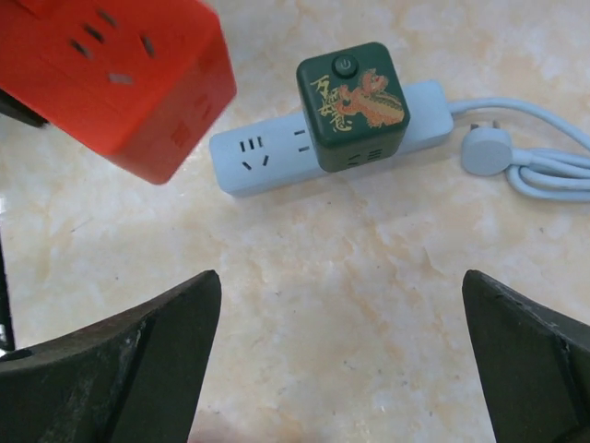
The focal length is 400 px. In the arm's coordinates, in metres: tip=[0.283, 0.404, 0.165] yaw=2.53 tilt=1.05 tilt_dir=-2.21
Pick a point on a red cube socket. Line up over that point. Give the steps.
Red cube socket: at (115, 65)
Where the gripper would land: (335, 288)
Gap right in the picture ≈ -0.071 m
Gap up in the picture ≈ 0.063 m
Picture right, in the arm's axes = (cos(yaw), sin(yaw)) = (cos(2.53), sin(2.53)) = (-0.819, 0.574)
Picture up, in the arm's axes = (-sin(yaw), cos(yaw)) = (-0.574, -0.819)
Move = gap right * picture right + gap up * picture up = -0.071 * (-0.819, 0.574) + 0.063 * (-0.574, -0.819) = (0.022, -0.092) m
Target = tip + move = (0.283, 0.404) + (0.022, -0.092) = (0.305, 0.312) m
Length of the move = sqrt(0.022^2 + (-0.092)^2) = 0.095 m
Lined up already (within 0.02 m)? 0.095 >= 0.02, so no
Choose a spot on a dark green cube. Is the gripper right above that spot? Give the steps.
Dark green cube: at (357, 114)
Where the gripper would land: (335, 288)
Gap right in the picture ≈ 0.009 m
Gap up in the picture ≈ 0.095 m
Picture right, in the arm's axes = (cos(yaw), sin(yaw)) = (cos(2.53), sin(2.53)) = (-0.819, 0.574)
Picture up, in the arm's axes = (-sin(yaw), cos(yaw)) = (-0.574, -0.819)
Move = gap right * picture right + gap up * picture up = 0.009 * (-0.819, 0.574) + 0.095 * (-0.574, -0.819) = (-0.062, -0.073) m
Target = tip + move = (0.283, 0.404) + (-0.062, -0.073) = (0.221, 0.331) m
Length of the move = sqrt((-0.062)^2 + (-0.073)^2) = 0.096 m
Lined up (within 0.02 m)? 0.096 >= 0.02, so no
